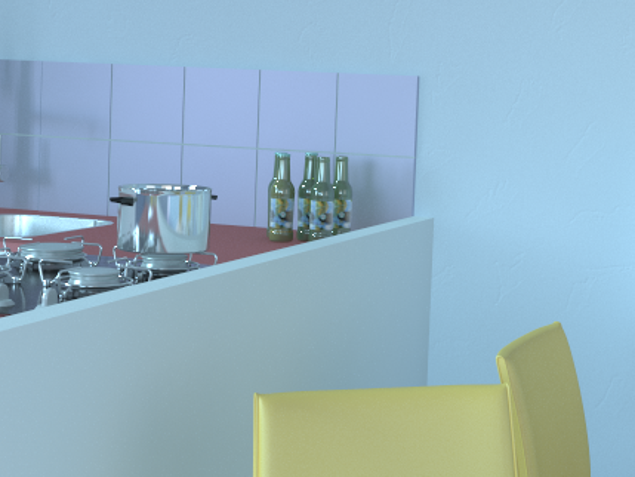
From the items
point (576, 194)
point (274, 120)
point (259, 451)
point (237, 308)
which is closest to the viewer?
point (259, 451)

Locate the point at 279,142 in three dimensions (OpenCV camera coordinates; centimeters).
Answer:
(-9, -22, 311)

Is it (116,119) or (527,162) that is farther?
(116,119)

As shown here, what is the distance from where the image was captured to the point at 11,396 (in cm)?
154

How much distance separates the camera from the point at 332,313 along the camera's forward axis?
2.44 metres

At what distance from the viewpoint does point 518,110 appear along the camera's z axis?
2.90 metres

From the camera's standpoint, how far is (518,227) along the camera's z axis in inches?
115

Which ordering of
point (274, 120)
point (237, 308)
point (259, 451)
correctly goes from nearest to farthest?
1. point (259, 451)
2. point (237, 308)
3. point (274, 120)

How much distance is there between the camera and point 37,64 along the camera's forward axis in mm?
3338

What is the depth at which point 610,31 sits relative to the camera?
2801 mm

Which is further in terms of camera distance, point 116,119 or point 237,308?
point 116,119

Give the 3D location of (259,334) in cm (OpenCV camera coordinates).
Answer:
(-9, 15, 215)

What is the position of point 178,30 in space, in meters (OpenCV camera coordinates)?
(-0.33, -0.50, 3.20)

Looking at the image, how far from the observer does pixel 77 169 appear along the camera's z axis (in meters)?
3.32

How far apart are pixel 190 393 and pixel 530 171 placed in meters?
1.22

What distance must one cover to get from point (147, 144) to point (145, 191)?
3.42 feet

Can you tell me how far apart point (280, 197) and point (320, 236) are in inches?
4.7

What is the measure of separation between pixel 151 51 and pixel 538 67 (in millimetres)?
959

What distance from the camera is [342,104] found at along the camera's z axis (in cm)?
304

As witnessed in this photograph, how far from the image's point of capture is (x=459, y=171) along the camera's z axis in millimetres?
2961

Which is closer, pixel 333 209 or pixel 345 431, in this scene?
pixel 345 431

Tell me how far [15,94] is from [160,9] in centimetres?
45

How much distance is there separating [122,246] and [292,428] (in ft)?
2.28
